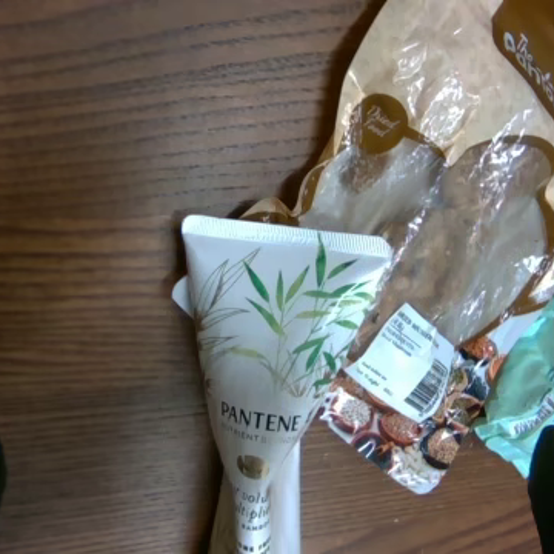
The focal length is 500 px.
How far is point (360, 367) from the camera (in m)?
0.214
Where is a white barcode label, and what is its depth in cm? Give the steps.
Location: (402, 368)
Edge pixels: (382, 401), (437, 334)
Size in pixels = sqrt((437 - 382)^2 + (401 - 334)^2) = 87 px
Real size ≈ 3.8 cm
Depth = focal length * real size / size in pixels = 500 * 3.8 / 87 = 21.8 cm
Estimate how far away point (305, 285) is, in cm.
19.1
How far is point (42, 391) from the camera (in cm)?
21.3
